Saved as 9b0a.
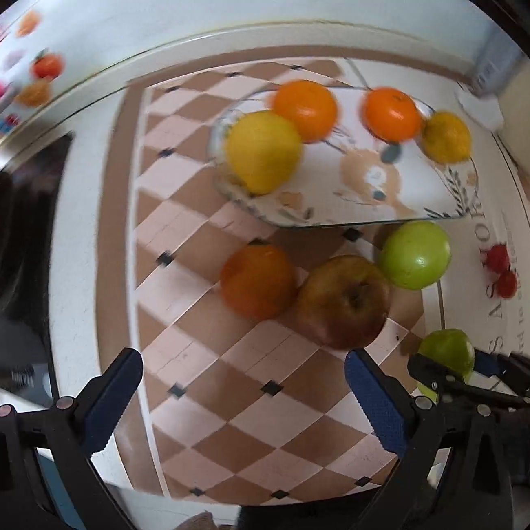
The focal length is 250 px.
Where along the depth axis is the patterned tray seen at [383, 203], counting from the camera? ~18.7 centimeters
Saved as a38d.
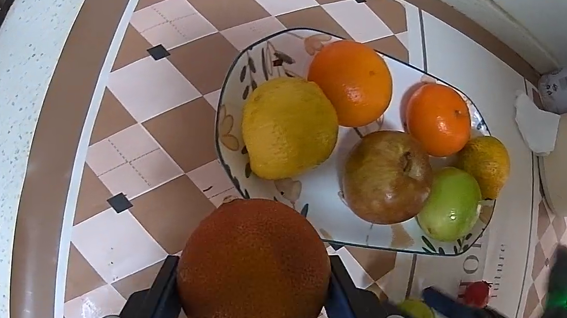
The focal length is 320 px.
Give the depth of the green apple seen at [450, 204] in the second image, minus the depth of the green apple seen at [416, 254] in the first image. 6.0 centimeters
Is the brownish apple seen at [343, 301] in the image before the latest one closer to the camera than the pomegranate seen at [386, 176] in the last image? yes
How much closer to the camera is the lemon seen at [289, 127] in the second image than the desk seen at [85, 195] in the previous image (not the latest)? 7.8 centimeters
